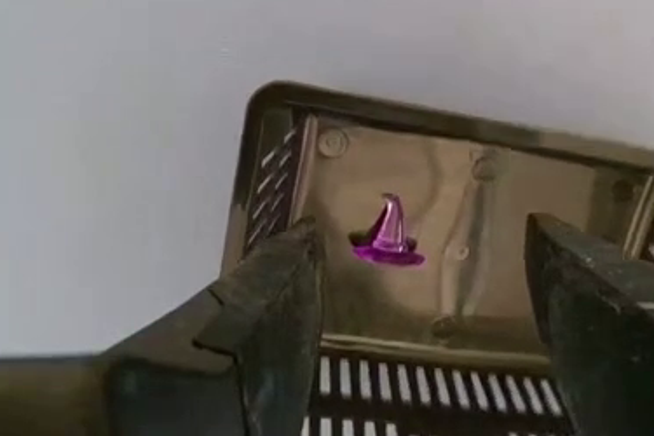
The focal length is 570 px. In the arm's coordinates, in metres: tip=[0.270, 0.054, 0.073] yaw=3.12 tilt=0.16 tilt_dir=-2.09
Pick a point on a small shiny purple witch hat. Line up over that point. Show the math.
Small shiny purple witch hat: pixel (386, 234)
Spot straight below the gripper: (386, 164)
Gap right in the image ~ -0.001 m
Gap up in the image ~ -0.023 m
Image right, in the arm's axes = (cos(yaw), sin(yaw)) = (cos(3.12), sin(3.12)) = (-1.000, 0.022)
Image up, in the arm's axes = (-sin(yaw), cos(yaw)) = (-0.022, -1.000)
Move = gap right * image right + gap up * image up = -0.001 * (-1.000, 0.022) + (-0.023) * (-0.022, -1.000) = (0.002, 0.023) m
Target = tip + move = (0.270, 0.054) + (0.002, 0.023) = (0.272, 0.077) m
Distance to move = sqrt(0.002**2 + 0.023**2) = 0.023 m
Lined up before moving (within 0.02 m)? 0.023 >= 0.02, so no
